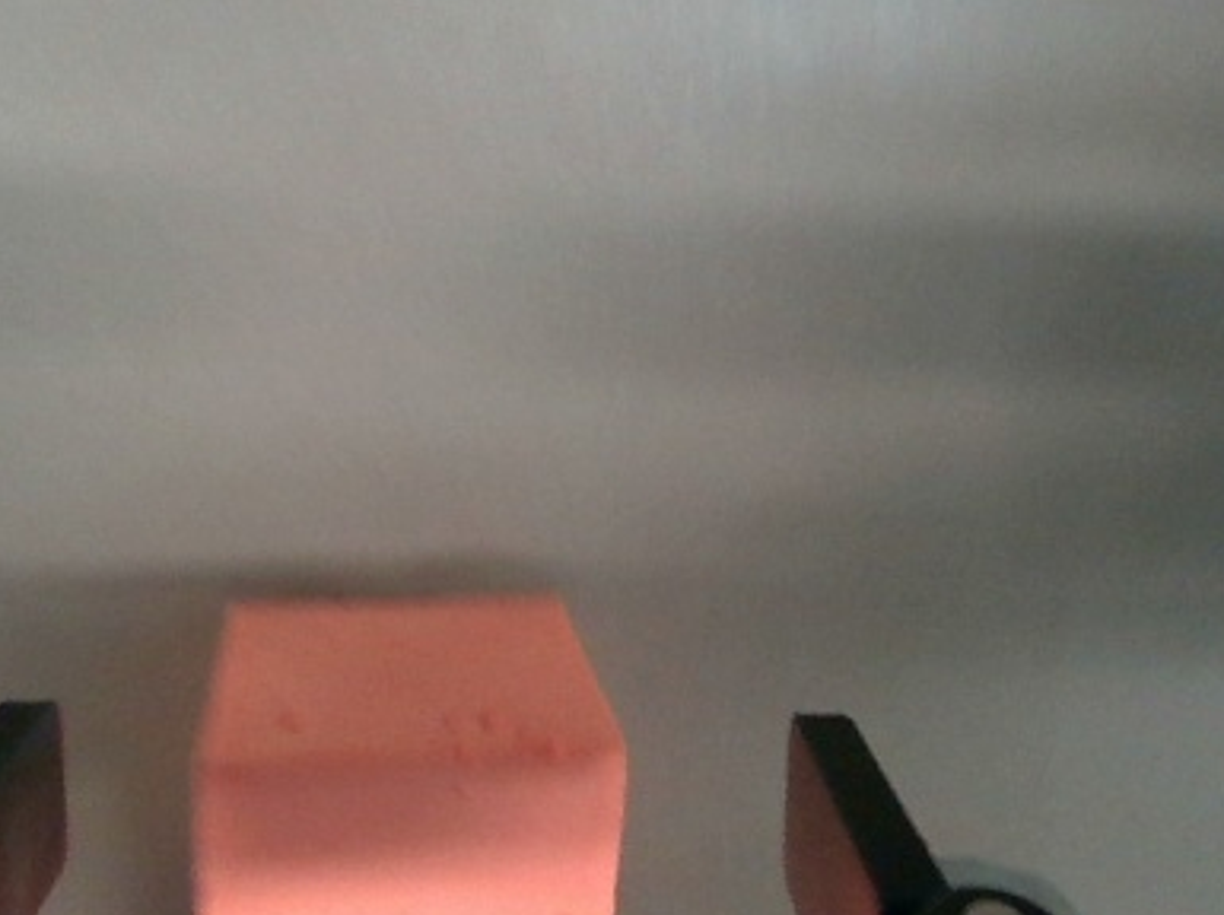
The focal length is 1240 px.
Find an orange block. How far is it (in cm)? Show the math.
Pixel: (408, 773)
Edges: (195, 829), (621, 829)
Span in the image = 621 − 195 = 426 px
Actual span ≈ 5.7 cm
Distance = focal length × actual span / span in the image = 1240 × 5.7 / 426 = 16.6 cm
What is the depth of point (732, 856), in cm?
24.7
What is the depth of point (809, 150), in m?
0.226
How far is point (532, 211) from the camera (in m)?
0.221
